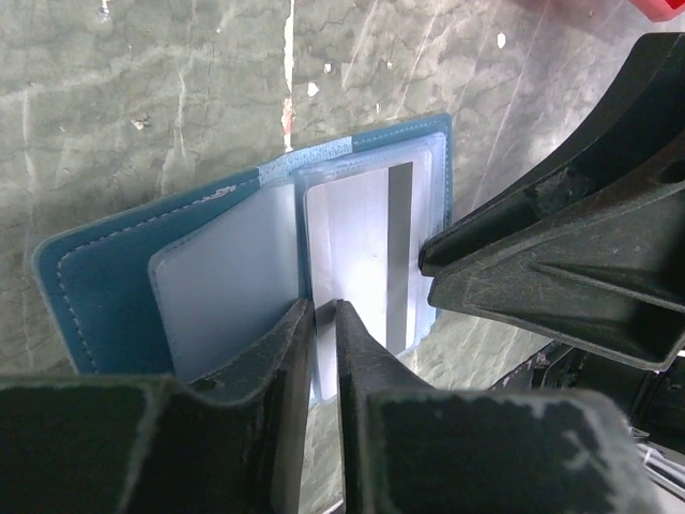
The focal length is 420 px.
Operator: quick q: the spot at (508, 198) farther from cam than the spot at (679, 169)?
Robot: Yes.
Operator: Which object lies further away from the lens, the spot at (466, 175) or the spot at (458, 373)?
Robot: The spot at (458, 373).
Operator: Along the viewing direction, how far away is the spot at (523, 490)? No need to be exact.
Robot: About 0.03 m.
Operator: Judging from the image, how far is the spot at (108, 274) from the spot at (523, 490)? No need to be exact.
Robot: About 0.10 m.
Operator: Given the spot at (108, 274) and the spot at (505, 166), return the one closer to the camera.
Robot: The spot at (108, 274).
